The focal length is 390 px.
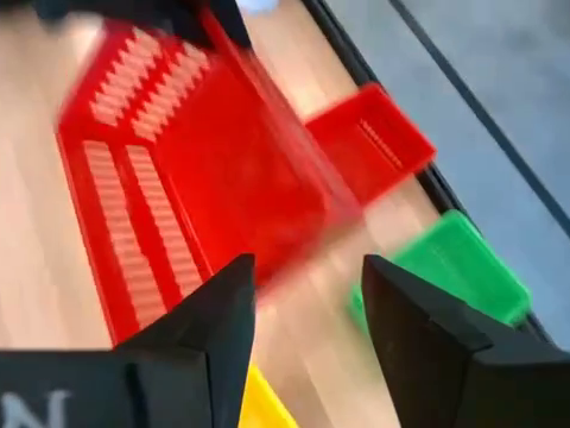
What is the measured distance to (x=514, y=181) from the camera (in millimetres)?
1673

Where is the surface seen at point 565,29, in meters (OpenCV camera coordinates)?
(1.565, -1.031, 2.205)

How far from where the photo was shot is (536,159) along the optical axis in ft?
5.73

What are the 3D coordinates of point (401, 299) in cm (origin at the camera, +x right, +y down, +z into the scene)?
(2.4, 1.8, 8.2)

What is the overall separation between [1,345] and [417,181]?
19.77 inches

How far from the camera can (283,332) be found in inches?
15.82

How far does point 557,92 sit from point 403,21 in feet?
2.76

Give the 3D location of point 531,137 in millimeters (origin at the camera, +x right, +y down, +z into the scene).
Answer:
(1126, -351, 1802)

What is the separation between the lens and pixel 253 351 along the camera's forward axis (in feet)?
1.27

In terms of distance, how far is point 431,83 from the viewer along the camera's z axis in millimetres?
1843

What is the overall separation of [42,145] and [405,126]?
43.5 cm

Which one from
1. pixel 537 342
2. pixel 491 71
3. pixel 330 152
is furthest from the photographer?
pixel 491 71

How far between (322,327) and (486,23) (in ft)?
7.59

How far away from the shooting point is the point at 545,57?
2071 millimetres

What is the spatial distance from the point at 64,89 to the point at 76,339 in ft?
1.01

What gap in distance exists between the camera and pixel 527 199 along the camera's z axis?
1646mm

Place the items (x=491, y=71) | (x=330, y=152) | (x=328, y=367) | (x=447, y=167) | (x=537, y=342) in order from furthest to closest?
(x=491, y=71) > (x=447, y=167) > (x=330, y=152) > (x=328, y=367) > (x=537, y=342)

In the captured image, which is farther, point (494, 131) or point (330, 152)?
point (494, 131)

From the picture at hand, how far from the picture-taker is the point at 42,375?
3.3 centimetres

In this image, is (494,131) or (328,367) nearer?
(328,367)

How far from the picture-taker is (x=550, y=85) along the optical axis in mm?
1980

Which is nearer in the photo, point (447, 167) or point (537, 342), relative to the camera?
point (537, 342)

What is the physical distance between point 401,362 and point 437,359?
14 mm
